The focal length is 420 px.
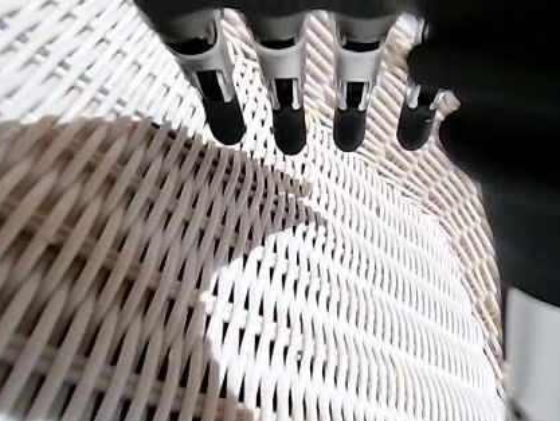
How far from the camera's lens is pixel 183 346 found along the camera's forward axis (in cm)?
11.1

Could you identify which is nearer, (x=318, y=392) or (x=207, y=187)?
(x=318, y=392)

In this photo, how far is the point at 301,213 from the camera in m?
0.189

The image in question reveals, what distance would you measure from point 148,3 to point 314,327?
0.371ft

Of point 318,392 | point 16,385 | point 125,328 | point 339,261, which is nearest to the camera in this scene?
point 16,385

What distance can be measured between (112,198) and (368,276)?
0.395ft

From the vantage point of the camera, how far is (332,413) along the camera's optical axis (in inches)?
5.27

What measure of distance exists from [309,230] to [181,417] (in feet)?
0.337

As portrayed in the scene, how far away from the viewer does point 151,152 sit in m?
0.145

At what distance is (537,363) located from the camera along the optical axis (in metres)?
0.064

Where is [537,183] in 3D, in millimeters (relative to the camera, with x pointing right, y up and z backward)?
(31, 3, -51)

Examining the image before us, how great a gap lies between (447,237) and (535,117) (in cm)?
24.7

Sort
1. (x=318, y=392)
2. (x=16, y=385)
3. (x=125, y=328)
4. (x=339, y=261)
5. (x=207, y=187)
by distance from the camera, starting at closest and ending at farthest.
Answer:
1. (x=16, y=385)
2. (x=125, y=328)
3. (x=318, y=392)
4. (x=207, y=187)
5. (x=339, y=261)

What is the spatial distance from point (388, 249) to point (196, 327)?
133 millimetres

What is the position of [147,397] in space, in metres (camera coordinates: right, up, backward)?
(-0.031, -0.044, -0.096)

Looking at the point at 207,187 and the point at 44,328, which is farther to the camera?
the point at 207,187

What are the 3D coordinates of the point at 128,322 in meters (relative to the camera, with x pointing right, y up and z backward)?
(-0.038, -0.028, -0.104)

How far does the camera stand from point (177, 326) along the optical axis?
0.373ft

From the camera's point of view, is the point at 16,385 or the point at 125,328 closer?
the point at 16,385

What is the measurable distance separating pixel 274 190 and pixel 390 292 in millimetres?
76

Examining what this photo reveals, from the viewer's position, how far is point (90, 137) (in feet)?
0.428

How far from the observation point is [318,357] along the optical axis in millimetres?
145

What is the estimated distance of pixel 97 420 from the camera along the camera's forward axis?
8.8 cm
